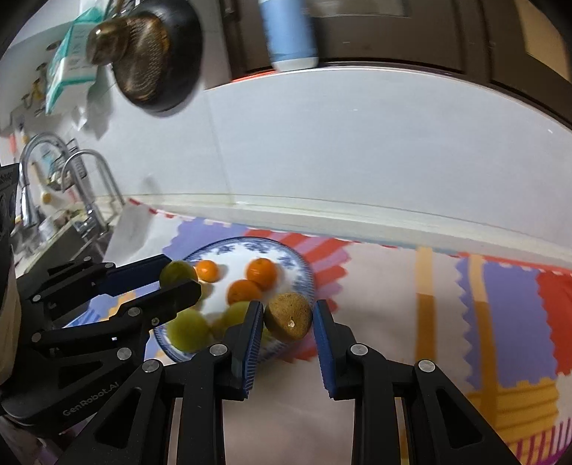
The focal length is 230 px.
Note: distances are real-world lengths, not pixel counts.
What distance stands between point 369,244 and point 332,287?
0.090 metres

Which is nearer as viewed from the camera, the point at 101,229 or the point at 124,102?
the point at 124,102

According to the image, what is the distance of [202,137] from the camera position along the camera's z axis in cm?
33.7

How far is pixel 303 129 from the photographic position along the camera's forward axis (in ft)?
0.900

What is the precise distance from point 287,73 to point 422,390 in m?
0.310

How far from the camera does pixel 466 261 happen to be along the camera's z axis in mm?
254

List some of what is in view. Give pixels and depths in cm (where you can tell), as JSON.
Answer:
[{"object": "dark pan", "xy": [158, 52]}, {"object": "sink tap", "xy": [80, 182]}, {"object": "brownish-yellow fruit", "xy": [289, 315], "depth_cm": 11.3}, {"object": "green tomato", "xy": [177, 273], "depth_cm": 14.7}, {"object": "colourful patterned mat", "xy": [452, 305], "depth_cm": 21.9}]

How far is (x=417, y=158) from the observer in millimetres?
237

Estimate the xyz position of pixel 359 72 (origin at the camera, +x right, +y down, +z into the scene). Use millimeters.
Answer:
(81, -181, 202)

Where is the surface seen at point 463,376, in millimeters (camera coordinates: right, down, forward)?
(185, 145, 147)

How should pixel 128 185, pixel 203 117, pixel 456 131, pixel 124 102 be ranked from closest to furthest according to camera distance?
1. pixel 456 131
2. pixel 203 117
3. pixel 124 102
4. pixel 128 185

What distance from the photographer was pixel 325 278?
29.1 centimetres

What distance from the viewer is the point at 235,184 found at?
1.224 ft

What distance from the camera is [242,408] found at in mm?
168

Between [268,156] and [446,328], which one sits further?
[268,156]

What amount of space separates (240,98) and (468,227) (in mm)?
368

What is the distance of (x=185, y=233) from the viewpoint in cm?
41.4

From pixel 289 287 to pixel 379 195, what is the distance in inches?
6.75
